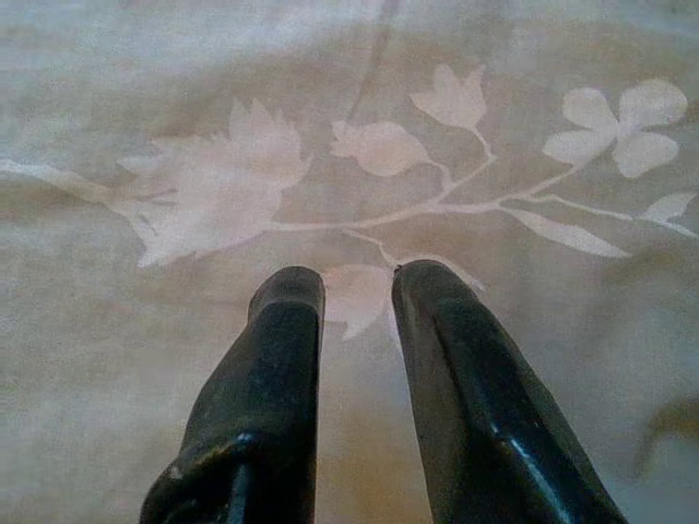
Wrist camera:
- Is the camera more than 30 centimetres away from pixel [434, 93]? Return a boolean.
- false
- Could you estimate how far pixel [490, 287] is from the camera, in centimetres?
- 14.8 centimetres.
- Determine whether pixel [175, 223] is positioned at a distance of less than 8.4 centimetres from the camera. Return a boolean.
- false
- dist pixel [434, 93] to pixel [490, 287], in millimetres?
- Somewhere around 73 millimetres.
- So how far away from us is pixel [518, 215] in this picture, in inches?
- I'd say 6.0 inches.
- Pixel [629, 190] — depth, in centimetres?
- Around 15.2 centimetres.
